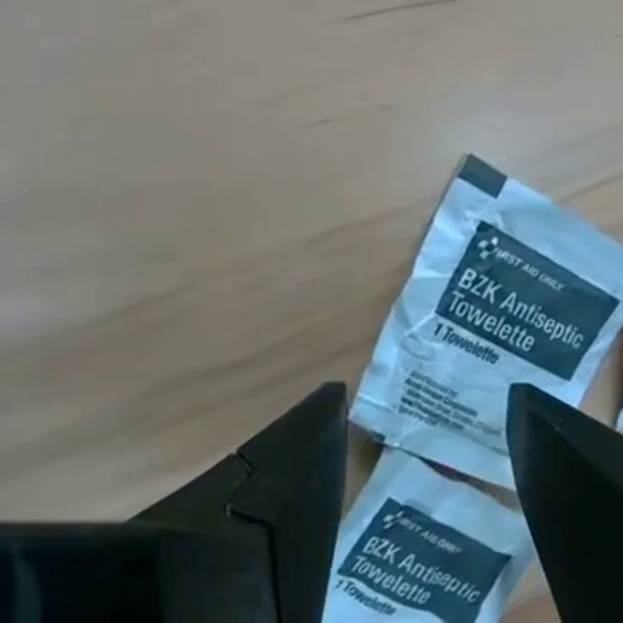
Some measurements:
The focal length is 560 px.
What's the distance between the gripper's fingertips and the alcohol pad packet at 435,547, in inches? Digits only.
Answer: 1.1
